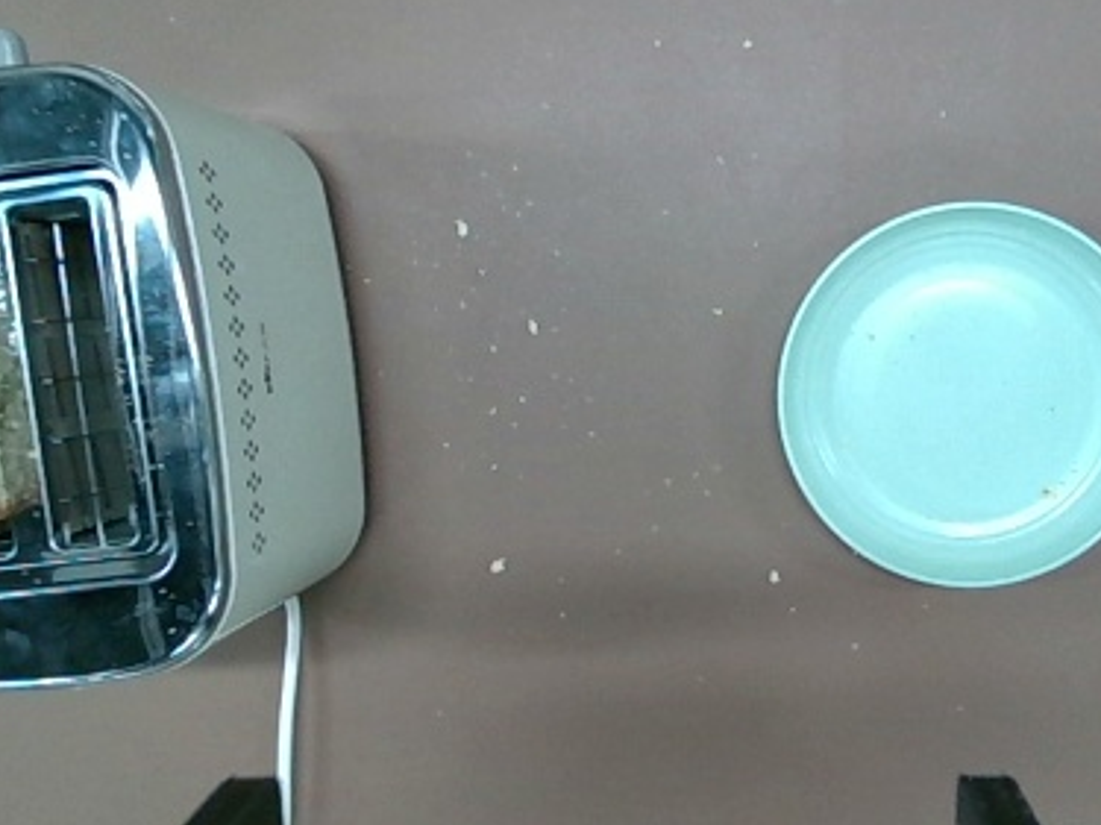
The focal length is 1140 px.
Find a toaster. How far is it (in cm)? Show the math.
Location: (148, 239)
Opposite edges: (48, 67), (135, 674)
Size in pixels = √((135 - 48)² + (674 - 67)²) = 613 px
Physical size ≈ 24.2 cm
Distance from the camera = focal length × physical size / size in pixels = 1140 × 24.2 / 613 = 45.0 cm
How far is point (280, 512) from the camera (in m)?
0.502
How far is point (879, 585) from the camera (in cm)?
61.4
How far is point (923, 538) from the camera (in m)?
0.600
